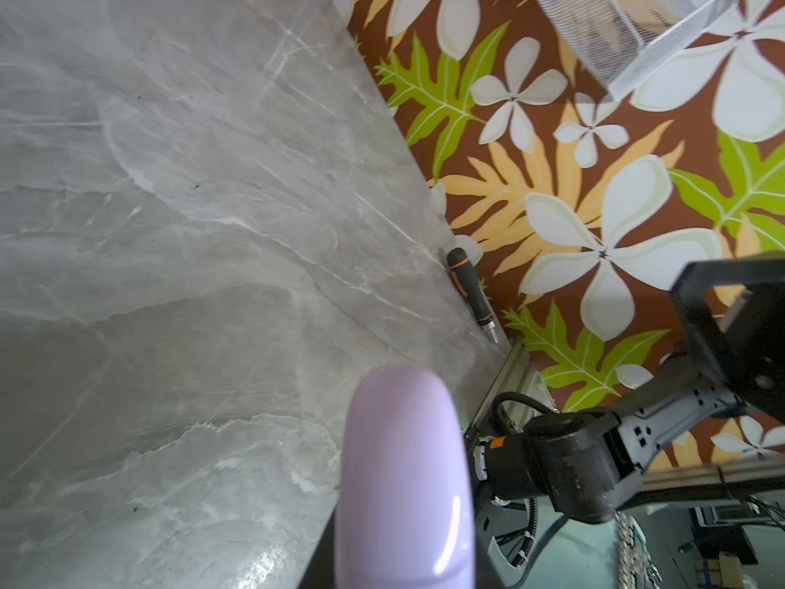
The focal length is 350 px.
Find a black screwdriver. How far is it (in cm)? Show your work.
Pixel: (462, 270)
Opposite edges: (453, 249), (493, 342)
Apparent size = √((493 − 453)² + (342 − 249)²) = 101 px
Physical size ≈ 15.5 cm
Depth = focal length × physical size / apparent size = 350 × 15.5 / 101 = 53.7 cm
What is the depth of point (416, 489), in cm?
5.7
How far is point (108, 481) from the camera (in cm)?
17.8
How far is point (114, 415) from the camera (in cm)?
18.9
